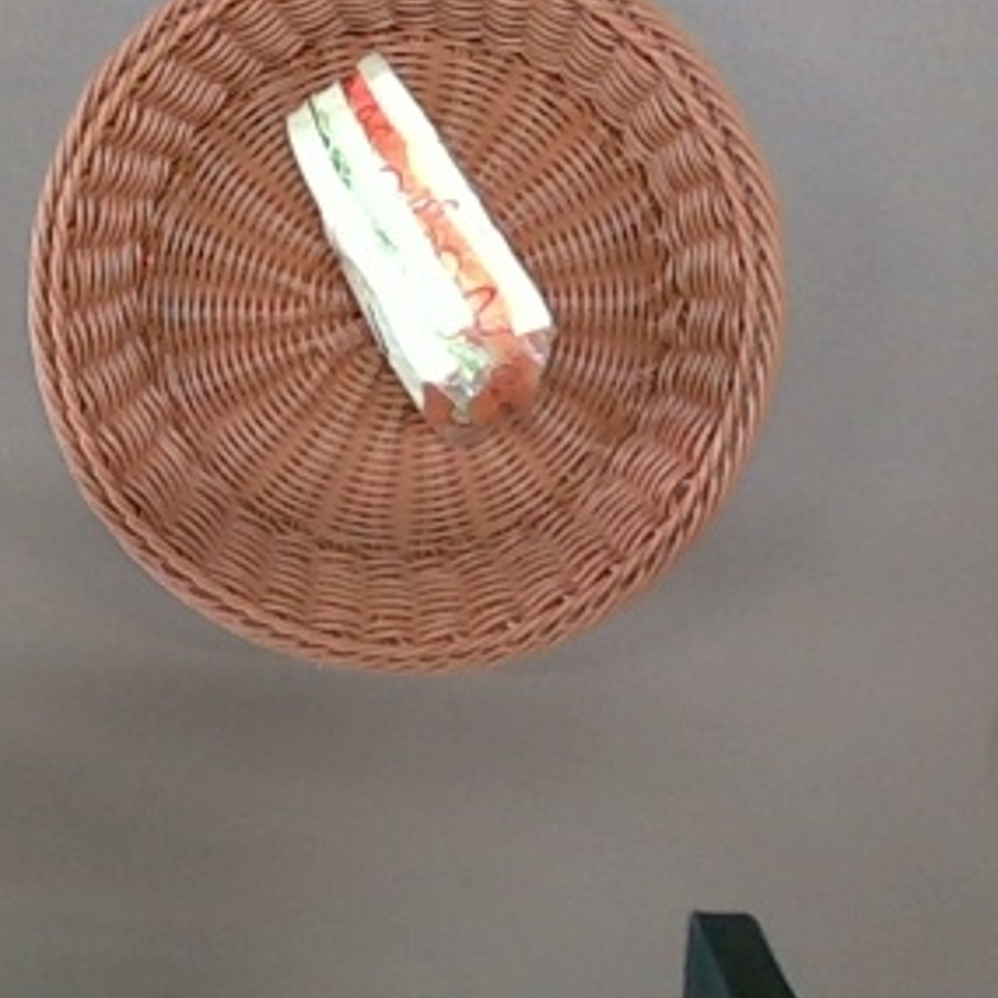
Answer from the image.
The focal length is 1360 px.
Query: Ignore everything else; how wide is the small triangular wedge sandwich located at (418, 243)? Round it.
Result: 5cm
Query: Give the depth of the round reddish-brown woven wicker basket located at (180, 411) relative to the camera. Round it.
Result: 58cm
